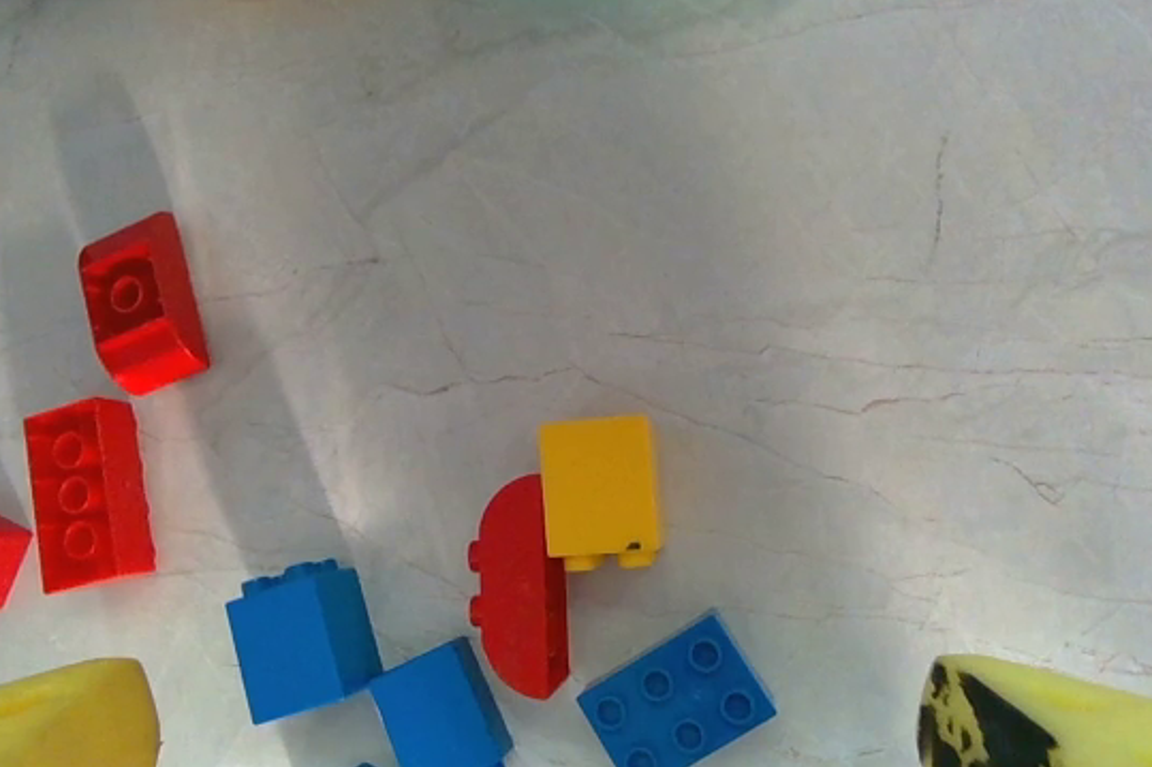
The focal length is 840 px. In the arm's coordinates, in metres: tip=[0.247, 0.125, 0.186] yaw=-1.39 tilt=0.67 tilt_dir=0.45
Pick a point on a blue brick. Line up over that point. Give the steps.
Blue brick: at (691, 693)
Going straight down, the gripper lands at: (652, 596)
Offset right in the picture ≈ 0.012 m
Offset up in the picture ≈ -0.026 m
Picture right, in the arm's axes = (cos(yaw), sin(yaw)) = (cos(-1.39), sin(-1.39)) = (0.180, -0.984)
Picture up, in the arm's axes = (-sin(yaw), cos(yaw)) = (0.984, 0.180)
Move = offset right * picture right + offset up * picture up = 0.012 * (0.180, -0.984) + (-0.026) * (0.984, 0.180) = (-0.023, -0.016) m
Target = tip + move = (0.247, 0.125) + (-0.023, -0.016) = (0.224, 0.109) m
Length of the move = sqrt((-0.023)^2 + (-0.016)^2) = 0.028 m
Lined up already (within 0.02 m)? 0.028 >= 0.02, so no
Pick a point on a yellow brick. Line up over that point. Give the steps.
Yellow brick: at (597, 458)
Going straight down, the gripper lands at: (652, 596)
Offset right in the picture ≈ -0.012 m
Offset up in the picture ≈ 0.041 m
Picture right, in the arm's axes = (cos(yaw), sin(yaw)) = (cos(-1.39), sin(-1.39)) = (0.180, -0.984)
Picture up, in the arm's axes = (-sin(yaw), cos(yaw)) = (0.984, 0.180)
Move = offset right * picture right + offset up * picture up = -0.012 * (0.180, -0.984) + 0.041 * (0.984, 0.180) = (0.038, 0.019) m
Target = tip + move = (0.247, 0.125) + (0.038, 0.019) = (0.285, 0.144) m
Length of the move = sqrt(0.038^2 + 0.019^2) = 0.042 m
Lined up already (within 0.02 m)? 0.042 >= 0.02, so no
